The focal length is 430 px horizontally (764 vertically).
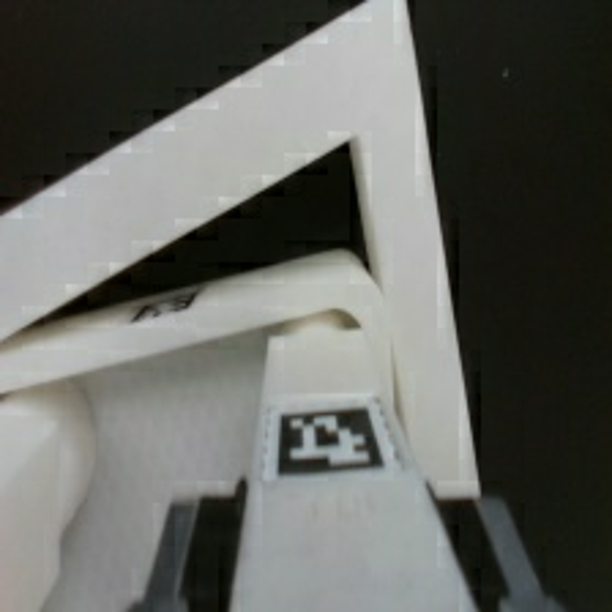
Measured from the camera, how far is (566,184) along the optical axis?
163 mm

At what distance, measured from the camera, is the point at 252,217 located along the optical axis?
16.1 cm

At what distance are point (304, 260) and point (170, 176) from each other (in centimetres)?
4.9

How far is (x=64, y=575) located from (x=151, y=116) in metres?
0.108

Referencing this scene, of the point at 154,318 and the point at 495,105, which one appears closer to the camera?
the point at 154,318

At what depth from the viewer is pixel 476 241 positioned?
0.164m

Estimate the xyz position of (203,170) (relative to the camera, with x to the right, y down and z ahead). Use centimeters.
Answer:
(-3.2, -2.2, 13.1)

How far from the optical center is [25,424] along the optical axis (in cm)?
13.8

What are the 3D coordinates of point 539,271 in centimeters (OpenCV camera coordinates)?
(8.8, -0.6, 16.6)

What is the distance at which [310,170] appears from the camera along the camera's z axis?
6.27 inches

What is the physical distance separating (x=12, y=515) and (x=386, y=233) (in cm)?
11.7

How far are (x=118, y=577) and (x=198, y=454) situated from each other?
4.3 centimetres

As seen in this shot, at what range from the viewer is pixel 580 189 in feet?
0.535

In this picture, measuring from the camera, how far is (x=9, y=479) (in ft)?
0.396

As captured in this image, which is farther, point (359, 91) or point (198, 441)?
point (198, 441)

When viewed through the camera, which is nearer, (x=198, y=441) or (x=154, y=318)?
(x=154, y=318)

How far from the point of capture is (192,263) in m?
0.162

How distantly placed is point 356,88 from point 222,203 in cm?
4.5

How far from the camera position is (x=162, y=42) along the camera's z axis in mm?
154

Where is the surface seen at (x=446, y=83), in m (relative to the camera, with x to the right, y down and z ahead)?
(0.050, -0.045, 0.158)

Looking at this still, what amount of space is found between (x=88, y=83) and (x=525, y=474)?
18.6 centimetres
